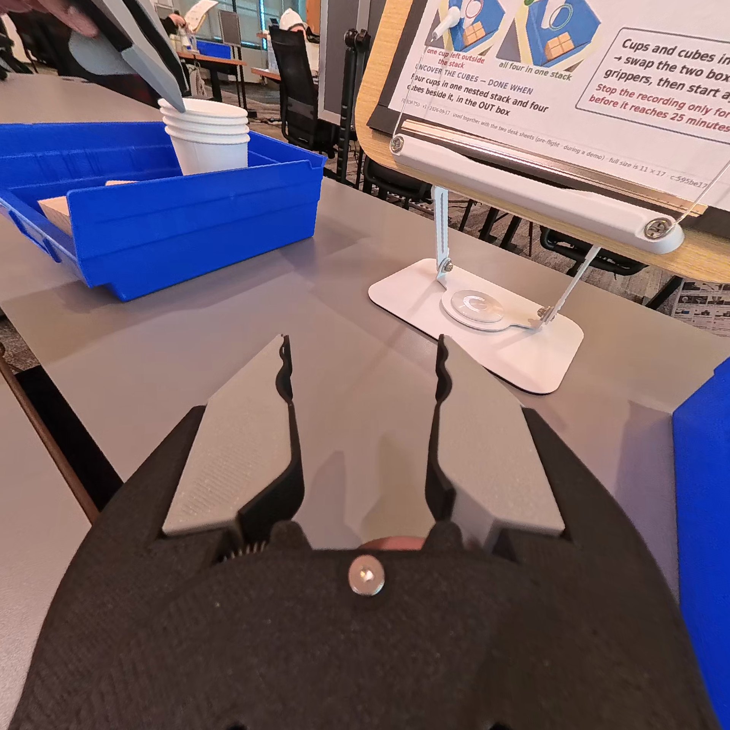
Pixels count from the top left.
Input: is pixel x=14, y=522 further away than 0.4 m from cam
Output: no
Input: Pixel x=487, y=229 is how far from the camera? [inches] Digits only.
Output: 92.9
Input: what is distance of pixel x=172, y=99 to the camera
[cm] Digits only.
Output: 28.1
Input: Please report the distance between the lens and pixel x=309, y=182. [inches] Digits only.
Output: 15.3
